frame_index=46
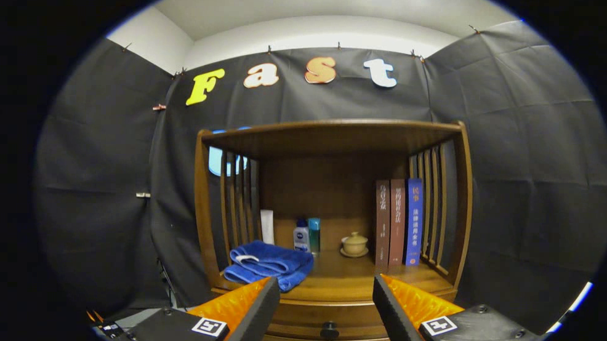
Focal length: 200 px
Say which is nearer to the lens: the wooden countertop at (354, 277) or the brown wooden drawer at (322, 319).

the brown wooden drawer

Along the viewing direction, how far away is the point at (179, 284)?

1045 millimetres

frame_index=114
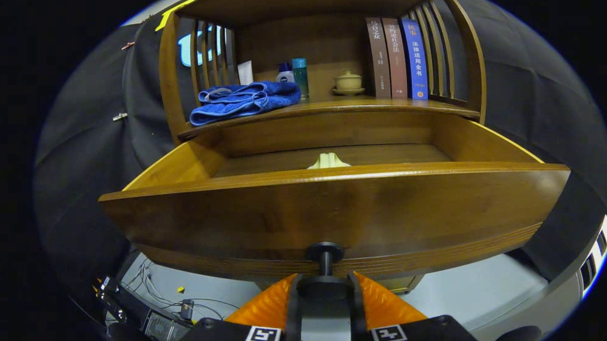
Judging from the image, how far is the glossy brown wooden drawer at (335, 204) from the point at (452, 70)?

419 millimetres

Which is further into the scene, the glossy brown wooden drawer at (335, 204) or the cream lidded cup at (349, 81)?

the cream lidded cup

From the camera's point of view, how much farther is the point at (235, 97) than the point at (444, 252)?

216 millimetres

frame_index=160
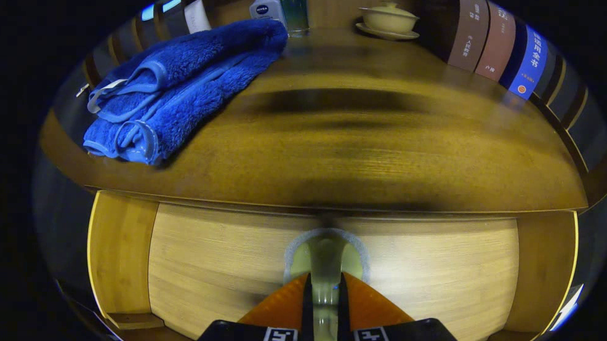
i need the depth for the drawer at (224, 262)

176 millimetres

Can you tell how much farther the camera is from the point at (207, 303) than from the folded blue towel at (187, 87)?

50 millimetres

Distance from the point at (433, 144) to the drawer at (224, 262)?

213 millimetres

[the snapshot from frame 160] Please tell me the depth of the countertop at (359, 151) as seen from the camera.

90 millimetres

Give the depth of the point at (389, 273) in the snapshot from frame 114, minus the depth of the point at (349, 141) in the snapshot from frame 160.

43 millimetres

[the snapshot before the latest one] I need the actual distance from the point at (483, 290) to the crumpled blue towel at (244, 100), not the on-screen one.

724 millimetres

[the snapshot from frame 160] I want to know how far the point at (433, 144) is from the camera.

87 millimetres

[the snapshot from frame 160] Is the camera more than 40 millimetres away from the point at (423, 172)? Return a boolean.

true

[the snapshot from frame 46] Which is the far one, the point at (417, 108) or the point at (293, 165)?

the point at (417, 108)

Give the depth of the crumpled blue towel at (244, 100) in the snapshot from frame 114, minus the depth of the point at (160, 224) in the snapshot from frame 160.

116 millimetres

